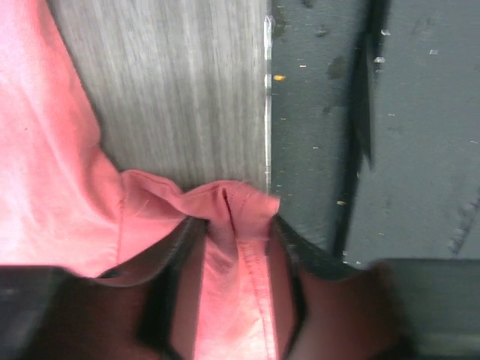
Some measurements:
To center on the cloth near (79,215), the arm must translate left.
